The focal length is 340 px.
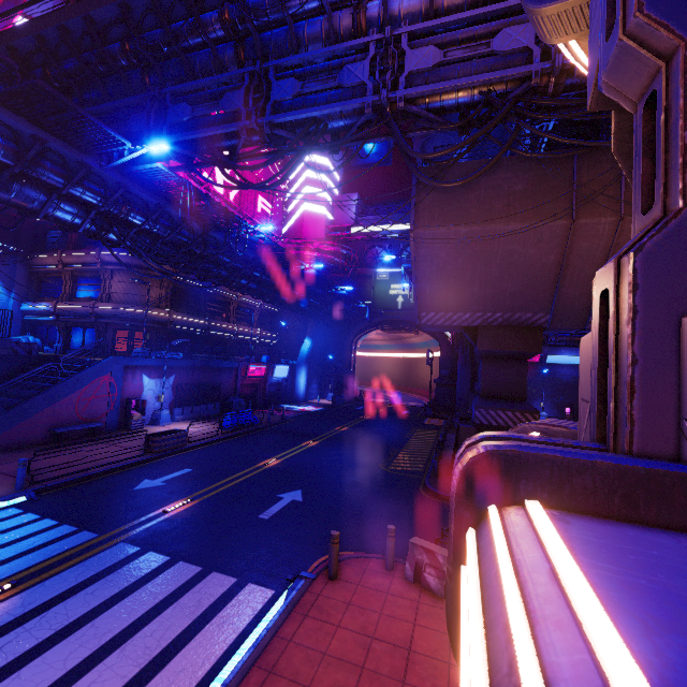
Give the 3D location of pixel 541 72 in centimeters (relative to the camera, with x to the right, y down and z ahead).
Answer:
(576, -788, 998)

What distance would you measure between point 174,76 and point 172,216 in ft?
19.5

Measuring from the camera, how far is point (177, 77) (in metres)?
14.9

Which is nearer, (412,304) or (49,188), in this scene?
(49,188)

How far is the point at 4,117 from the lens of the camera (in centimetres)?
1069

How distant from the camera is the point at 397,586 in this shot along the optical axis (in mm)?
8164

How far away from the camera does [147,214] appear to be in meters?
16.3

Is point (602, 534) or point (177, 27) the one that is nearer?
point (602, 534)

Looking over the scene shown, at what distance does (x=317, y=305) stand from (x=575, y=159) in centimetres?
2703

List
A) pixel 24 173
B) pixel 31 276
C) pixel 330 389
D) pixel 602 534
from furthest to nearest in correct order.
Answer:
pixel 330 389
pixel 31 276
pixel 24 173
pixel 602 534

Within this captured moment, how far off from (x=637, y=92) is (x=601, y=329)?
1.13 meters

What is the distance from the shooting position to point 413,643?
651 cm

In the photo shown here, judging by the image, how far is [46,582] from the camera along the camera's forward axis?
25.5 feet

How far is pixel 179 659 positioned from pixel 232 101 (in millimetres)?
16835

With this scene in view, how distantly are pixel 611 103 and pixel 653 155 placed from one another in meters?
0.89

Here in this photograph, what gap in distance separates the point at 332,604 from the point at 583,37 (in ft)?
32.7

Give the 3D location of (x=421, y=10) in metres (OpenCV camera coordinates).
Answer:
(2.61, -11.16, 11.50)

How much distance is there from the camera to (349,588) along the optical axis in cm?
796

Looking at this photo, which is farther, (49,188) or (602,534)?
(49,188)

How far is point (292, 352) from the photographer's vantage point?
163ft

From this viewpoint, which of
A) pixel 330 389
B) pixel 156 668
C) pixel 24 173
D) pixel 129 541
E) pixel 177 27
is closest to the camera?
pixel 156 668

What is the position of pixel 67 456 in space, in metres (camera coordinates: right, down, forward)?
(-12.88, 5.28, 16.00)

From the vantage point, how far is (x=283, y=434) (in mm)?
24844
